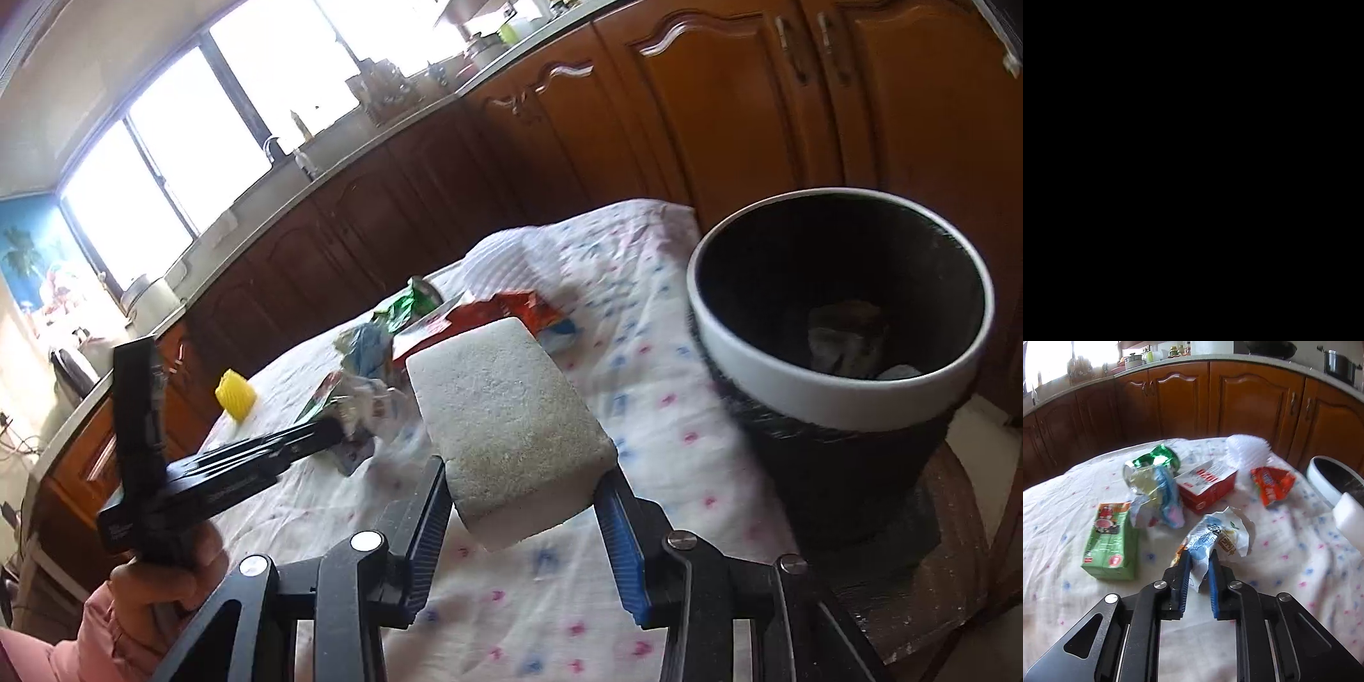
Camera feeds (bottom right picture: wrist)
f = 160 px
which farther the surface at <1105, 587> or the surface at <1095, 450>	The surface at <1095, 450>
the crumpled wrapper near <1220, 535> depth estimate	12.3 centimeters
distance from camera to the tablecloth near <1297, 577>	13.0 centimeters
nearer the camera, the surface at <1247, 432> or the surface at <1330, 471>	The surface at <1330, 471>
depth to the surface at <1275, 570>	13.9 centimeters
